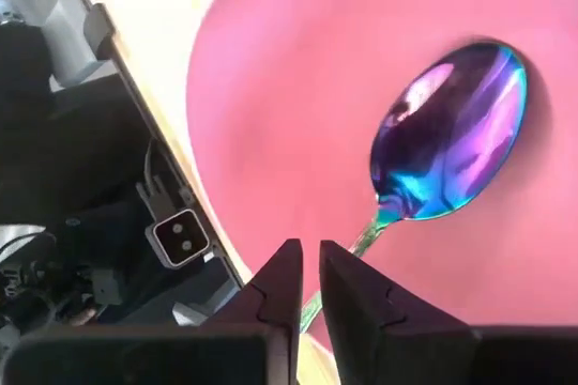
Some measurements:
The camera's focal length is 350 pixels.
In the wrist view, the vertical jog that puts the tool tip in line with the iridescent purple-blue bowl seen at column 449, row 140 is thirty-three millimetres up.
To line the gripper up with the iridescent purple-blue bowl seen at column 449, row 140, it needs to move forty-five millimetres right.
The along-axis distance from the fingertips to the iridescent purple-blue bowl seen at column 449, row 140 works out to sixteen millimetres.
